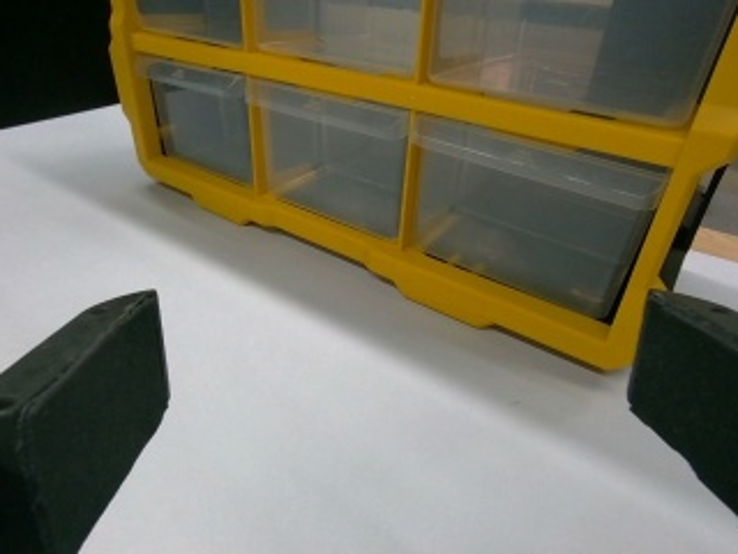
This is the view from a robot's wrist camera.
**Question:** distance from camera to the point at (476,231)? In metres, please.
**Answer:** approx. 0.272 m

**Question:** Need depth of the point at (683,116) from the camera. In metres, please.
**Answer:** approx. 0.193 m

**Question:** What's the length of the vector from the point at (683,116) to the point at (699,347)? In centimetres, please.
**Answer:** approx. 14.8 cm

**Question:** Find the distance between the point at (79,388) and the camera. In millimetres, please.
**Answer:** approx. 67 mm

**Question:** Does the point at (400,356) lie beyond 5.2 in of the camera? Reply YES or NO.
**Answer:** YES

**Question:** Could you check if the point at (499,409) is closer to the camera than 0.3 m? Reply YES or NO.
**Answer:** YES

